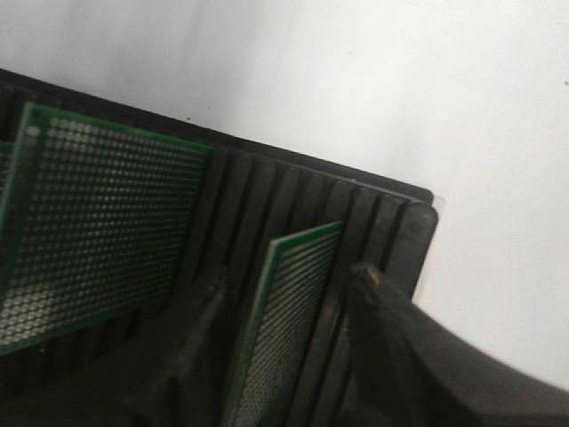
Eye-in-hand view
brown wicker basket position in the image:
no brown wicker basket in view
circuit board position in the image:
<284, 330>
